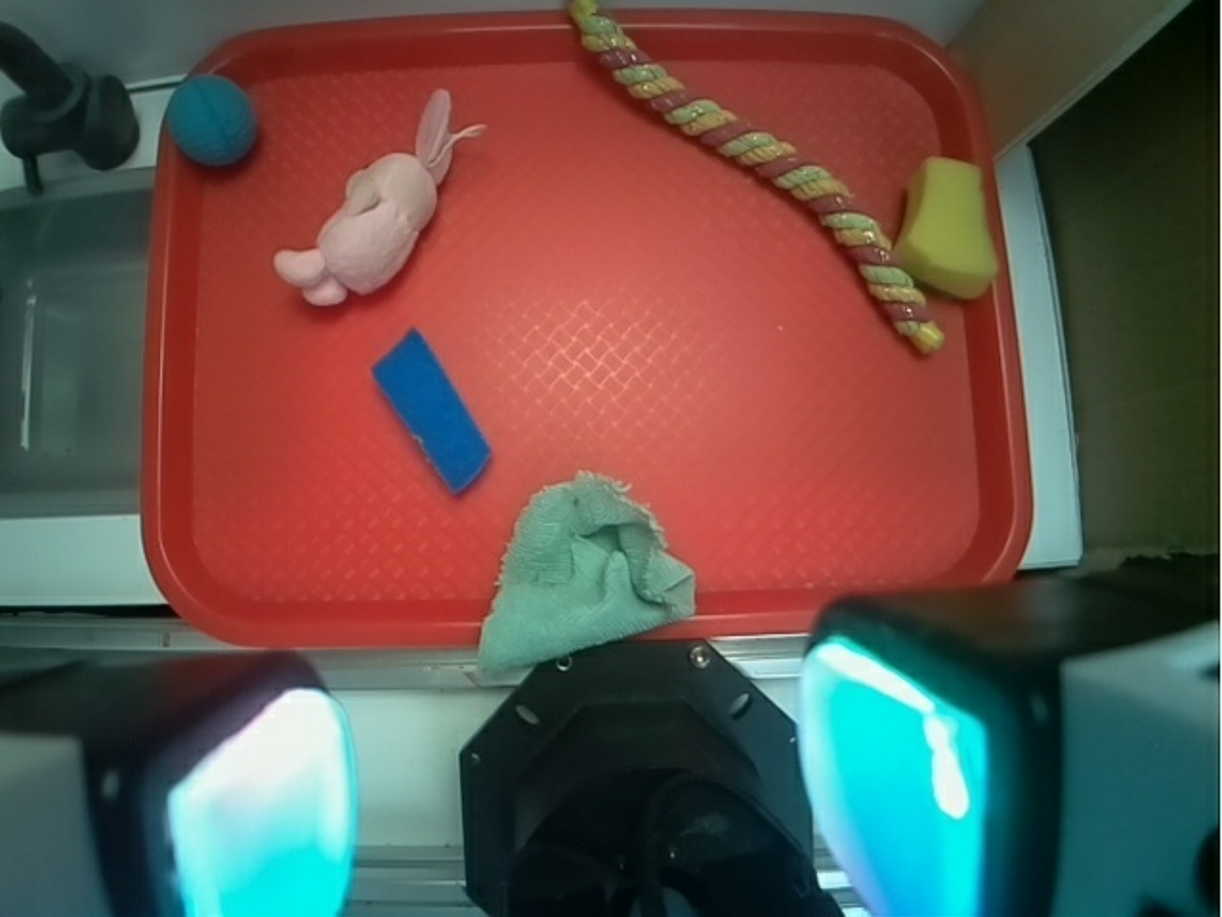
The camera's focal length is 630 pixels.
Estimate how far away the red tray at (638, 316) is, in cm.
29.2
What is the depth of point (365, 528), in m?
0.28
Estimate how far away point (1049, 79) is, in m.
0.25
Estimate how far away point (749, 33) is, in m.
0.30
